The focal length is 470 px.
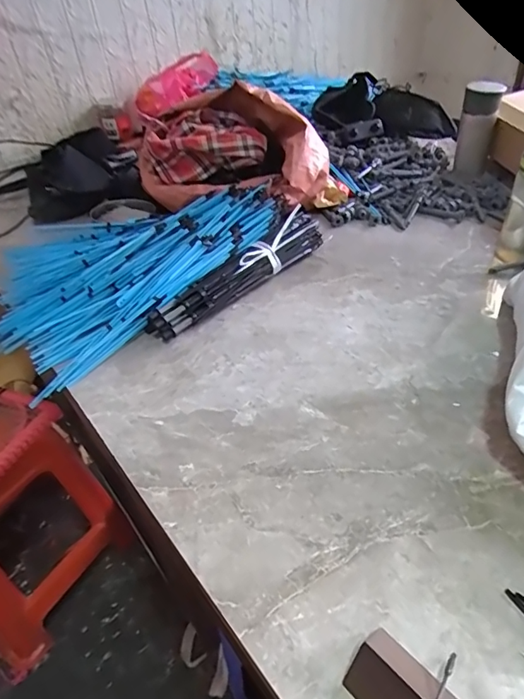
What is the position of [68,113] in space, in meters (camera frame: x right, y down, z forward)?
(-0.640, -0.780, 1.569)

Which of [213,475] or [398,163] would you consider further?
[398,163]

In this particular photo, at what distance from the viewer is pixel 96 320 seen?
706mm

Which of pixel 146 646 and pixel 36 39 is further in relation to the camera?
pixel 36 39

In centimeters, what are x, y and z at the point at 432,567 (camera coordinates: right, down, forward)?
(14.5, 18.5, 40.4)

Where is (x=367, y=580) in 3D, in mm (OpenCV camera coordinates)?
(89, 195, 400)

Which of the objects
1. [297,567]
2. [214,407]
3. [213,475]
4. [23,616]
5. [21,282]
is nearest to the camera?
[297,567]

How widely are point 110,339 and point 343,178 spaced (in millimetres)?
690

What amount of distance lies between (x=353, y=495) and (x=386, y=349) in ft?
0.771

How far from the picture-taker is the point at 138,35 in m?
1.626

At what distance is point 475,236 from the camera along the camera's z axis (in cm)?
87.6

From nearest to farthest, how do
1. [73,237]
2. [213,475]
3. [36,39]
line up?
1. [213,475]
2. [73,237]
3. [36,39]

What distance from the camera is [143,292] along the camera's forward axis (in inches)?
27.88

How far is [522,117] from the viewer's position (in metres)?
1.023

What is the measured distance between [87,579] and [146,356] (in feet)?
2.917

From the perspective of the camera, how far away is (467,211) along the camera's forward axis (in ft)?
3.080

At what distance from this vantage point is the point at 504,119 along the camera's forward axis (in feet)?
3.362

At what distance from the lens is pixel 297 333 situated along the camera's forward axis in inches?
26.53

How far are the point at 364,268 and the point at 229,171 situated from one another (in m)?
0.408

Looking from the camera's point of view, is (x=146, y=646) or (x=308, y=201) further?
(x=146, y=646)

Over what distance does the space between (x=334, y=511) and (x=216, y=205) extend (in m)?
0.564

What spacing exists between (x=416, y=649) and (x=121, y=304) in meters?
0.556

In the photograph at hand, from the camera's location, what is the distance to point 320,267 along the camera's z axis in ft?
2.769
